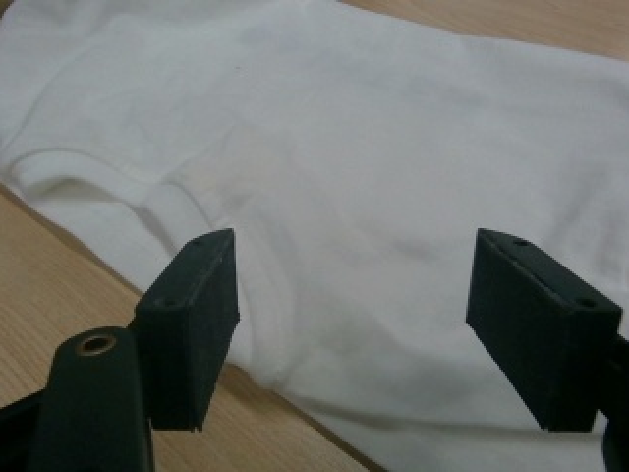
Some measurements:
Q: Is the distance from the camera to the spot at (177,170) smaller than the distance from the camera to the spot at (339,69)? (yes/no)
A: Yes.
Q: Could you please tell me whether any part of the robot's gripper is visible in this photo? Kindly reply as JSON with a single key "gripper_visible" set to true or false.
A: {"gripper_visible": true}
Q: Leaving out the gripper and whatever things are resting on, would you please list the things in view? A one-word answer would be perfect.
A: Garment
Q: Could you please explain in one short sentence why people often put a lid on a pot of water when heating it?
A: A lid keeps the heat in, so the water boils sooner.
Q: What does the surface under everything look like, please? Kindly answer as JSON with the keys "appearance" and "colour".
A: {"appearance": "wood-grain", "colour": "light brown"}
